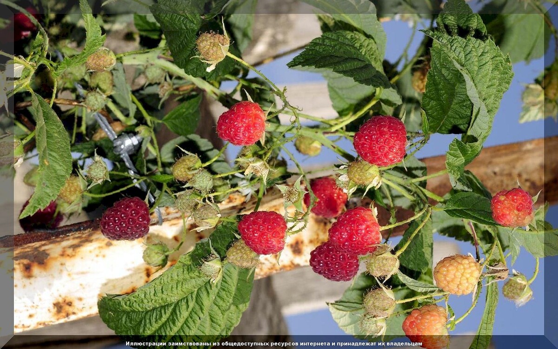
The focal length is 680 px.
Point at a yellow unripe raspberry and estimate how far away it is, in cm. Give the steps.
Position in the image: (457, 274)
Endpoints: (434, 276), (480, 273)
Apparent size = √((480 - 434)² + (276 - 273)²) = 46 px
True size ≈ 1.8 cm
Distance from the camera = focal length · true size / apparent size = 680 · 1.8 / 46 = 26.6 cm
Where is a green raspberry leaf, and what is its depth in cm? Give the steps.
Position in the image: (184, 298)
Endpoints: (110, 328), (249, 271)
Apparent size = √((249 - 110)² + (328 - 271)²) = 150 px
True size ≈ 6.7 cm
Distance from the camera = focal length · true size / apparent size = 680 · 6.7 / 150 = 30.4 cm
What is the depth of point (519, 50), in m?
0.39
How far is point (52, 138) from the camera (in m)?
0.28
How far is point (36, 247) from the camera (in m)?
0.32
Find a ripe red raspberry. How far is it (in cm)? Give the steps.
Position in the image: (381, 140)
Endpoints: (354, 148), (406, 134)
Apparent size = √((406 - 354)² + (148 - 134)²) = 54 px
True size ≈ 2.1 cm
Distance from the camera = focal length · true size / apparent size = 680 · 2.1 / 54 = 26.4 cm
